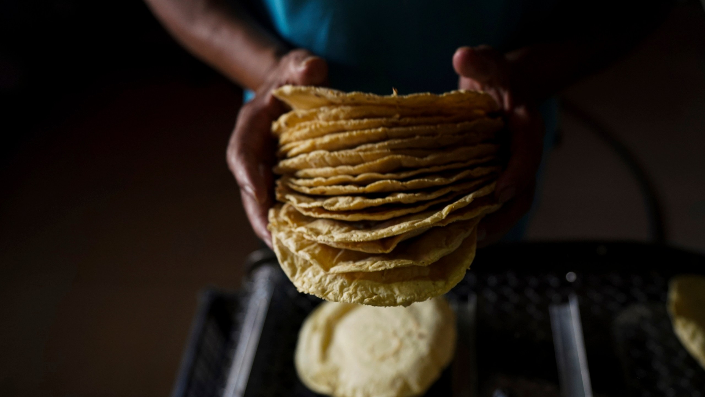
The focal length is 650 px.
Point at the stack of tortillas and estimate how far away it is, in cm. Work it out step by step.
Pixel: (381, 191)
Edge pixels: (278, 255), (500, 119)
Size in pixels = √((500 − 278)² + (255 − 119)²) = 260 px
Real size ≈ 16.3 cm
Depth = focal length × real size ÷ size in pixels = 650 × 16.3 ÷ 260 = 40.8 cm
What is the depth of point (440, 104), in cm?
41.1
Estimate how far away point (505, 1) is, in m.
0.554
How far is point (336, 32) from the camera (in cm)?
57.4
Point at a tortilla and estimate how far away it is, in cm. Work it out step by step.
Pixel: (382, 100)
Edge pixels: (272, 92), (496, 102)
Size in pixels = √((496 − 272)² + (102 − 92)²) = 224 px
Real size ≈ 14.3 cm
Depth = focal length × real size ÷ size in pixels = 650 × 14.3 ÷ 224 = 41.5 cm
